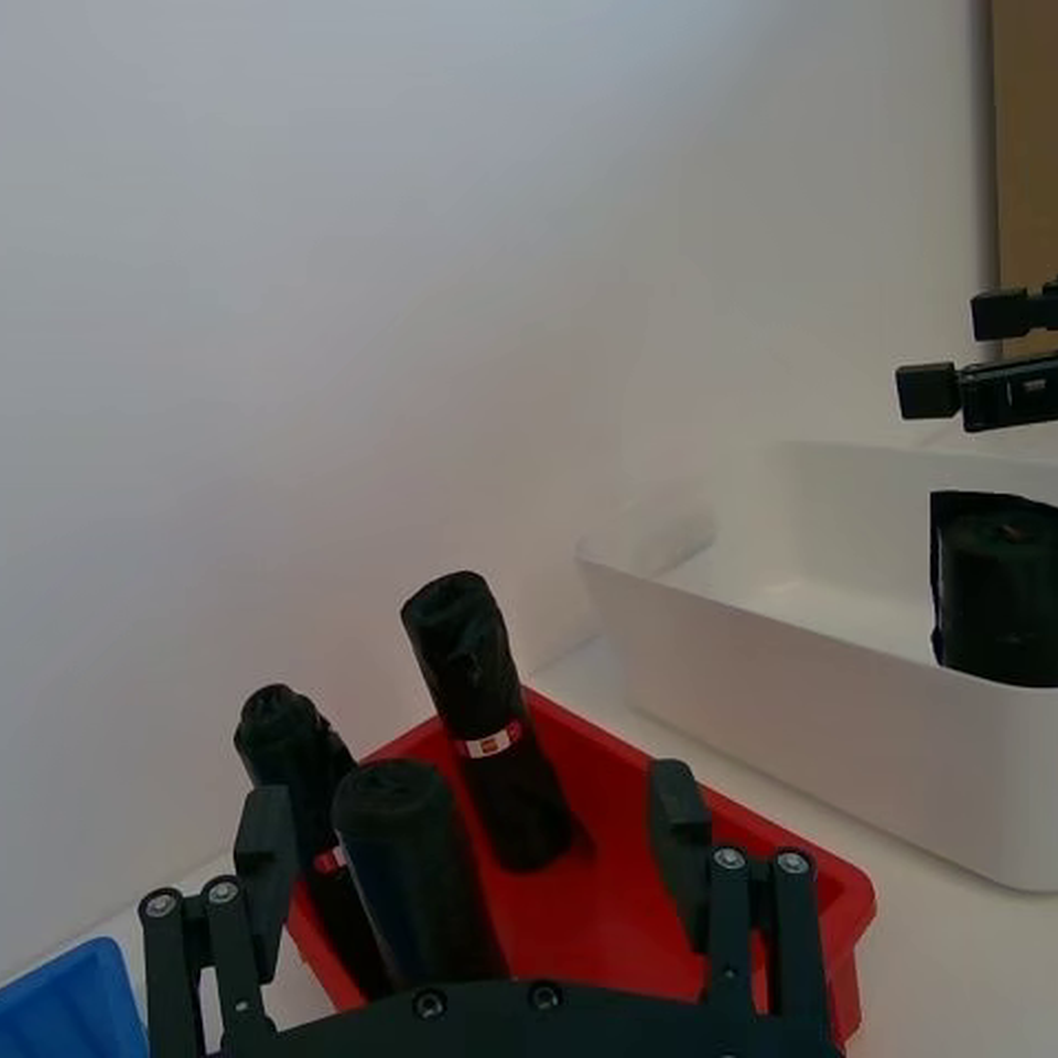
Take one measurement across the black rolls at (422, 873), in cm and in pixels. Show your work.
Real size ~ 3.8 cm
Edges: (360, 894), (470, 858)
Size in pixels = sqrt((470 - 360)**2 + (894 - 858)**2) = 116 px
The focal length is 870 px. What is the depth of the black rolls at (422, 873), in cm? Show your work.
Distance from the camera = focal length * real size / size in pixels = 870 * 3.8 / 116 = 28.5 cm
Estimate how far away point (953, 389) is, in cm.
29.8
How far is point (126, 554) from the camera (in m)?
0.483
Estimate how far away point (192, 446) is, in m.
0.490
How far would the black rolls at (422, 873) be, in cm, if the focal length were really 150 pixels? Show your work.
Distance from the camera = focal length * real size / size in pixels = 150 * 3.8 / 116 = 4.9 cm
